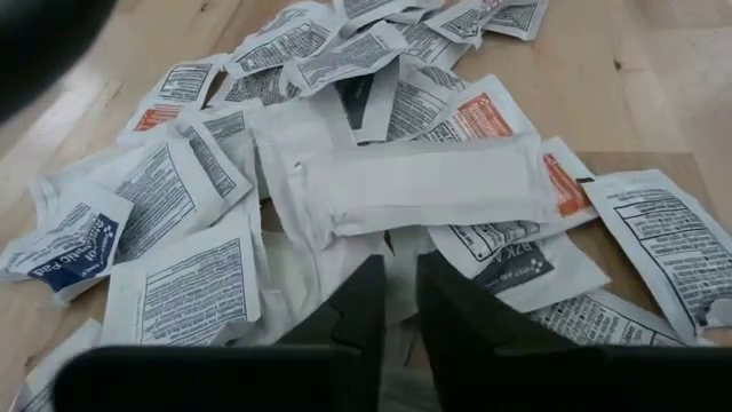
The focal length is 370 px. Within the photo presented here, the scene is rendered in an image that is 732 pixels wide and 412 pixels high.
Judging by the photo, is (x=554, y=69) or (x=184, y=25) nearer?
(x=554, y=69)

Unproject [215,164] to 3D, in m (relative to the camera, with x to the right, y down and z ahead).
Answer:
(-0.058, -0.017, 0.140)

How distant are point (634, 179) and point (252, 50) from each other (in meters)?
0.164

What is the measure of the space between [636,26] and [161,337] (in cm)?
22.8

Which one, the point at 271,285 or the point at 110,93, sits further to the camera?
the point at 110,93

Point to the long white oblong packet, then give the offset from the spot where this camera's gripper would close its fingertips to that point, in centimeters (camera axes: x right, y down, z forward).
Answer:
(418, 184), offset (0.5, -2.6, 0.3)

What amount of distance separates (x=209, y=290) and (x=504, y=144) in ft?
0.336

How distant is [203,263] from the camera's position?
4.65 inches

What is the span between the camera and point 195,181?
13.2 cm

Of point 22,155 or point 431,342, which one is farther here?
point 22,155

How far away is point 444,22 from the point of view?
0.575 feet

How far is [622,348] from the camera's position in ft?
0.117

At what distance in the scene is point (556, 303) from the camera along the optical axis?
3.88 inches

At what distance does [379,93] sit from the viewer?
0.148 metres

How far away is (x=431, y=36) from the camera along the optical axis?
0.172 meters

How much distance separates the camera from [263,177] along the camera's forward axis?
140mm

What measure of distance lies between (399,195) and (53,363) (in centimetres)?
11.3

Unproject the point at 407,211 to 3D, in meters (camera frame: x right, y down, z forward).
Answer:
(0.011, 0.001, 0.108)
